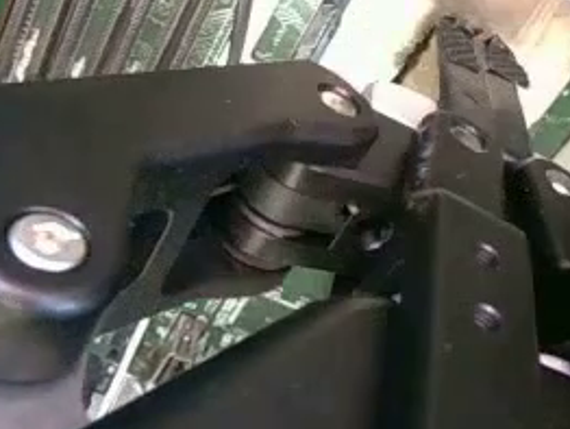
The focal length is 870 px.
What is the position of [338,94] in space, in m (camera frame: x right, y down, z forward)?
(0.007, -0.016, 0.115)

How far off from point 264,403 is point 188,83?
4.4 centimetres

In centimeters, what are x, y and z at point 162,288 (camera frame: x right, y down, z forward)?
(-1.4, 0.8, 10.3)

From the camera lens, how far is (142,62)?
0.574 ft

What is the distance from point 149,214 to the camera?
9.7 centimetres

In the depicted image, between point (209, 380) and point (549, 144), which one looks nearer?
point (209, 380)

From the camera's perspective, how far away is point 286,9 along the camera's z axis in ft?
0.53

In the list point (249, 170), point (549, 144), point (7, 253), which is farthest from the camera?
point (549, 144)

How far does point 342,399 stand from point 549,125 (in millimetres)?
111

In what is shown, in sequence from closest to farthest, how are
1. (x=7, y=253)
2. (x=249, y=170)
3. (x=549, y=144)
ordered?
(x=7, y=253)
(x=249, y=170)
(x=549, y=144)

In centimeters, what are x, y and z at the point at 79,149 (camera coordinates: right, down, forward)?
(-1.9, -0.6, 8.3)

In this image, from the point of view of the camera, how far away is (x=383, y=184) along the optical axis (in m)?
0.11

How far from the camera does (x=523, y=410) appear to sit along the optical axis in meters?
0.07

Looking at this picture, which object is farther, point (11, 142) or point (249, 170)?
point (249, 170)

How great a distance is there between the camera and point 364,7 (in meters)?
0.15

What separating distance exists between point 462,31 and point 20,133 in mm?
96

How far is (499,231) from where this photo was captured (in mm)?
97

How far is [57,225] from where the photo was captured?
74 millimetres

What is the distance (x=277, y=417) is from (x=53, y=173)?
29 mm

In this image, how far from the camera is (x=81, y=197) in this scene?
78 mm

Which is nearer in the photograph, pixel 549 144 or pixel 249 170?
pixel 249 170

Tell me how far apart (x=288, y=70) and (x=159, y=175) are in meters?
0.03
